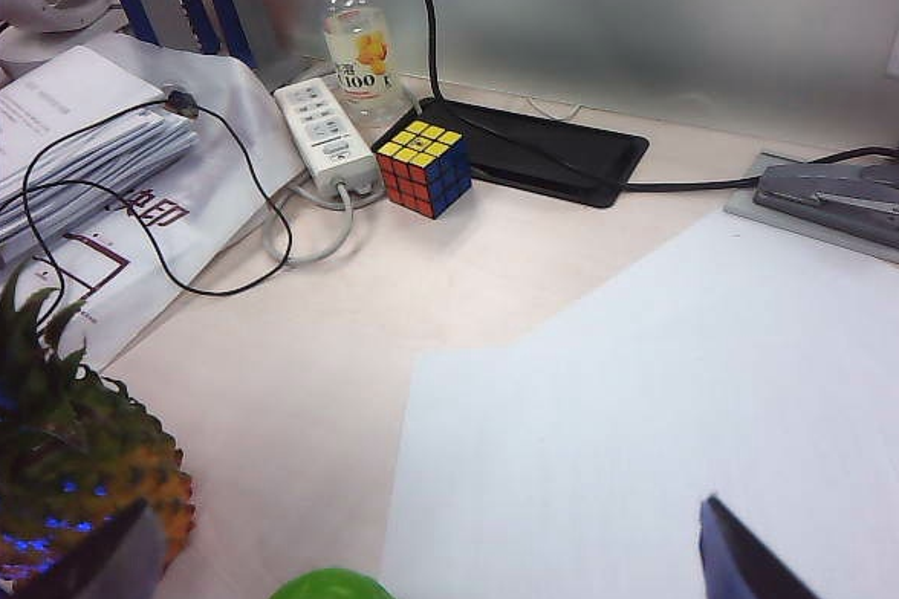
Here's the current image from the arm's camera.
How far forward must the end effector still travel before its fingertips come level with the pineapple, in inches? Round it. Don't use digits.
seven inches
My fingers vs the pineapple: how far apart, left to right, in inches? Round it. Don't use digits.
left eight inches
